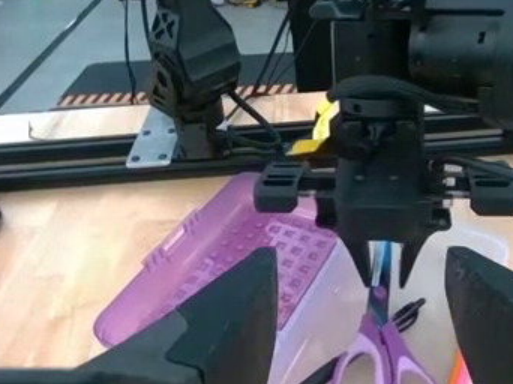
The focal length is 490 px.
Input: How would you describe where the black pen is, relative to the fingers, on all three gripper axes?
A: right 5.4 centimetres, up 16.8 centimetres and forward 22.1 centimetres
B: left 5.4 centimetres, up 16.8 centimetres and forward 22.1 centimetres
C: right 5.4 centimetres, down 16.8 centimetres and forward 22.1 centimetres
D: left 5.4 centimetres, down 16.8 centimetres and forward 22.1 centimetres
Output: C
Input: For a straight-on approach to the purple-handled scissors, what lateral and vertical repositioning does the gripper need first?
A: left 3.0 centimetres and up 16.4 centimetres
B: right 3.0 centimetres and up 16.4 centimetres
C: left 3.0 centimetres and down 16.4 centimetres
D: right 3.0 centimetres and down 16.4 centimetres
Output: D
Input: I need the approach-axis distance from the fingertips to the purple-handled scissors.
A: 31.9 centimetres
B: 54.3 centimetres
C: 92.5 centimetres
D: 18.7 centimetres
Output: D
